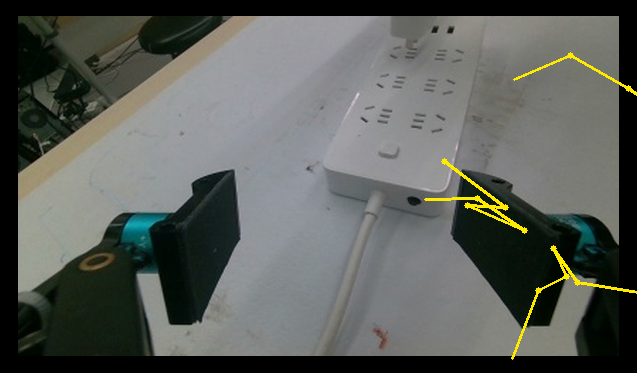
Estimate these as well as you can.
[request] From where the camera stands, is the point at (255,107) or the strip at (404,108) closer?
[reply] strip at (404,108)
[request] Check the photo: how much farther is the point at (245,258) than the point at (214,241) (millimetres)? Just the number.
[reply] 133
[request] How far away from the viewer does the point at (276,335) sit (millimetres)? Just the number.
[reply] 185
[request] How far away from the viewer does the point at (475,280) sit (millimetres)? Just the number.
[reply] 182
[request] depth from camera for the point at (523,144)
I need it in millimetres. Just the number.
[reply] 232
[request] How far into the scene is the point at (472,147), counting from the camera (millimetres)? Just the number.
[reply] 239
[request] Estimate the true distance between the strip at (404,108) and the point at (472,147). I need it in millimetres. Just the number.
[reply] 62
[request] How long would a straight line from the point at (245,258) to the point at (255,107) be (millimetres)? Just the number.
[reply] 170
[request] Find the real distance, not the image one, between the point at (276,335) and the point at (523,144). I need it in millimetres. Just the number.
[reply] 223
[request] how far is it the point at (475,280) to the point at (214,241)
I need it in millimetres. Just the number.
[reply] 161
